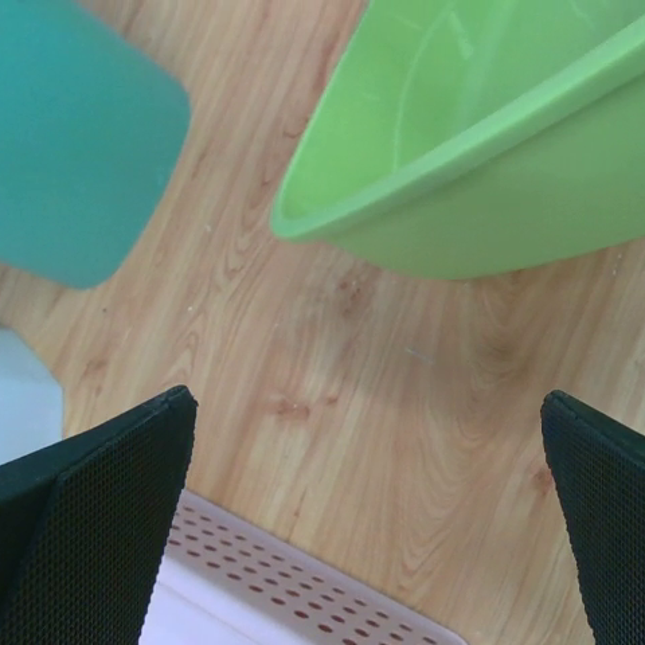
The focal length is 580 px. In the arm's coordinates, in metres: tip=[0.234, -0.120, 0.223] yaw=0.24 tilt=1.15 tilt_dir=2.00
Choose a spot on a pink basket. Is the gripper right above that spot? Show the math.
Pink basket: pixel (246, 591)
Where the gripper would land: (509, 440)
Gap right in the picture ≈ -0.127 m
Gap up in the picture ≈ -0.082 m
Picture right, in the arm's axes = (cos(yaw), sin(yaw)) = (cos(0.24), sin(0.24)) = (0.971, 0.238)
Picture up, in the arm's axes = (-sin(yaw), cos(yaw)) = (-0.238, 0.971)
Move = gap right × picture right + gap up × picture up = -0.127 × (0.971, 0.238) + (-0.082) × (-0.238, 0.971) = (-0.104, -0.110) m
Target = tip + move = (0.234, -0.120) + (-0.104, -0.110) = (0.130, -0.230) m
Length of the move = √((-0.104)² + (-0.110)²) = 0.151 m
Lined up (within 0.02 m)? 0.151 ≥ 0.02, so no
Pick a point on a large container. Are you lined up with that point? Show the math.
Large container: pixel (535, 128)
Where the gripper would land: (509, 440)
Gap right in the picture ≈ 0.046 m
Gap up in the picture ≈ 0.069 m
Picture right, in the arm's axes = (cos(yaw), sin(yaw)) = (cos(0.24), sin(0.24)) = (0.971, 0.238)
Picture up, in the arm's axes = (-sin(yaw), cos(yaw)) = (-0.238, 0.971)
Move = gap right × picture right + gap up × picture up = 0.046 × (0.971, 0.238) + 0.069 × (-0.238, 0.971) = (0.028, 0.078) m
Target = tip + move = (0.234, -0.120) + (0.028, 0.078) = (0.262, -0.042) m
Length of the move = √(0.028² + 0.078²) = 0.083 m
Lined up (within 0.02 m)? 0.083 ≥ 0.02, so no
